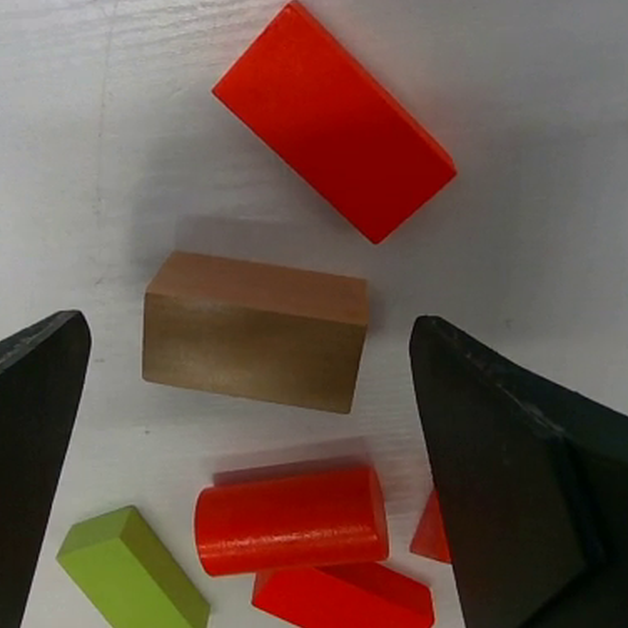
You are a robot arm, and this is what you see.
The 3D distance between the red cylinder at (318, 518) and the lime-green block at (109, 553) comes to 69 mm.
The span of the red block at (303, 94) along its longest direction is 49 mm.
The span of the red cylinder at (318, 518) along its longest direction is 51 mm.
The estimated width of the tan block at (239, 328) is 32 mm.
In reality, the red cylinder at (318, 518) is 23 mm wide.
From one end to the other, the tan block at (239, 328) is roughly 49 mm.
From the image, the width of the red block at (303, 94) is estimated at 25 mm.
